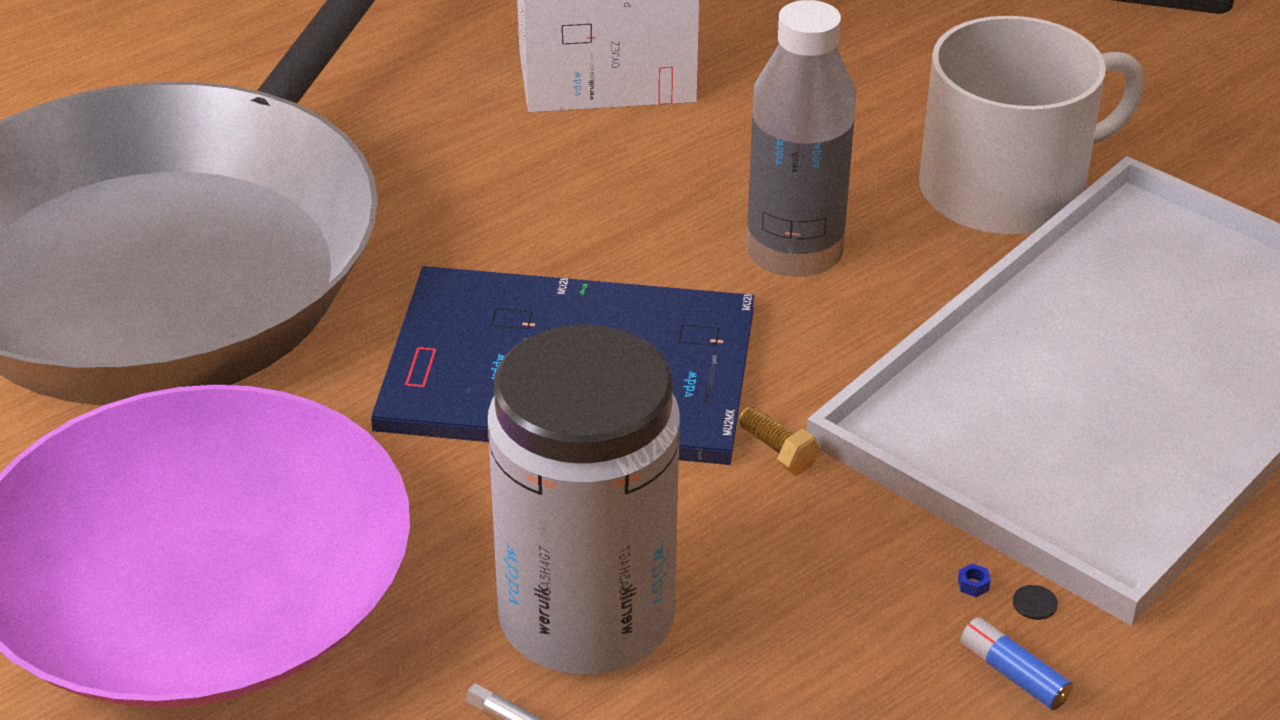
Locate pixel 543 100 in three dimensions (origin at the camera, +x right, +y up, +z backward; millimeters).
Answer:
(-55, 148, -1243)

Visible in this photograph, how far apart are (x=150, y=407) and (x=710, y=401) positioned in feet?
0.860

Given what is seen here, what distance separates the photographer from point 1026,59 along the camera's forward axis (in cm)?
119.1

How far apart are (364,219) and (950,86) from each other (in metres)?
0.309

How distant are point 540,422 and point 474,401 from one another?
0.207 meters

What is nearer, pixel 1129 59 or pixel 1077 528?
pixel 1077 528

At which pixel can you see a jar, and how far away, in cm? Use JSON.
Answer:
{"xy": [584, 497], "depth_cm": 85.0}

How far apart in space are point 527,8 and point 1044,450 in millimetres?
388

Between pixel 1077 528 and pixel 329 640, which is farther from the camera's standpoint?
pixel 1077 528

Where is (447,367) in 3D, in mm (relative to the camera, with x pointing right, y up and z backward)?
(-94, -4, -1063)

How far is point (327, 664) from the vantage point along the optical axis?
3.046 feet

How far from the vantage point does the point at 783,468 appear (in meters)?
1.023

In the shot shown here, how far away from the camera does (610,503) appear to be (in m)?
0.854

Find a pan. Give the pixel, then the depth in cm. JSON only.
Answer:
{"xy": [176, 228], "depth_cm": 115.5}

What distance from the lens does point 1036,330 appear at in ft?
3.597

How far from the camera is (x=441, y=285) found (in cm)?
111.2

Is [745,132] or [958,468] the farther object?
[745,132]

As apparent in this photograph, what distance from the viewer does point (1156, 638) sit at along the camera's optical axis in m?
0.942

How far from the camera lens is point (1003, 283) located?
1.123 metres
